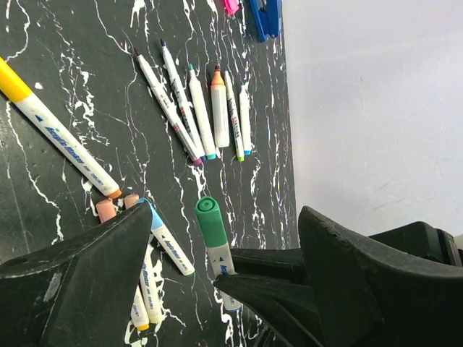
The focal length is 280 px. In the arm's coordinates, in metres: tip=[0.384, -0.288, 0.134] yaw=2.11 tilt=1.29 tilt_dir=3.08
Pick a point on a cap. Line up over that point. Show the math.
Cap: pixel (207, 215)
Going straight down, the gripper lands at: (78, 204)
Gap right in the image: about -0.011 m, ignoring height (the point only appears right of the landing spot because of the viewpoint)
Gap up in the image: about -0.001 m
Image right, in the arm's axes = (cos(yaw), sin(yaw)) = (cos(2.11), sin(2.11)) = (-0.513, 0.858)
Image up, in the arm's axes = (-sin(yaw), cos(yaw)) = (-0.858, -0.513)
Move = gap right * image right + gap up * image up = -0.011 * (-0.513, 0.858) + (-0.001) * (-0.858, -0.513) = (0.007, -0.009) m
Target = tip + move = (0.384, -0.288) + (0.007, -0.009) = (0.391, -0.297) m
Distance to move = sqrt(0.007^2 + (-0.009)^2) = 0.011 m
Lined up already (within 0.02 m)? 0.011 < 0.02, so yes
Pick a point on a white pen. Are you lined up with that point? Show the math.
White pen: pixel (184, 105)
Going straight down, the gripper lands at: (78, 204)
Gap right in the image: about 0.111 m
Gap up in the image: about 0.100 m
Image right, in the arm's axes = (cos(yaw), sin(yaw)) = (cos(2.11), sin(2.11)) = (-0.513, 0.858)
Image up, in the arm's axes = (-sin(yaw), cos(yaw)) = (-0.858, -0.513)
Move = gap right * image right + gap up * image up = 0.111 * (-0.513, 0.858) + 0.100 * (-0.858, -0.513) = (-0.143, 0.044) m
Target = tip + move = (0.384, -0.288) + (-0.143, 0.044) = (0.241, -0.244) m
Distance to move = sqrt((-0.143)^2 + 0.044^2) = 0.150 m
Lined up (within 0.02 m)? 0.150 >= 0.02, so no
